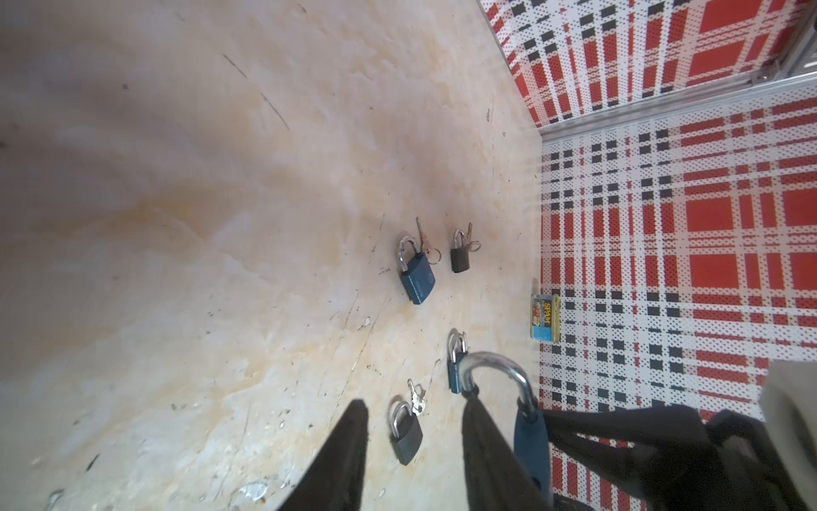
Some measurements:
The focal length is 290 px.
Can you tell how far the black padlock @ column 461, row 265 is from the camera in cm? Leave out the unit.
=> 36.4
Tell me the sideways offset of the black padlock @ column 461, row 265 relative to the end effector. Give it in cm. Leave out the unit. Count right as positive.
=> +6.3
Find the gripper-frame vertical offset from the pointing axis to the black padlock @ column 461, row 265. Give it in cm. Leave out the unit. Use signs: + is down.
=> +8.8
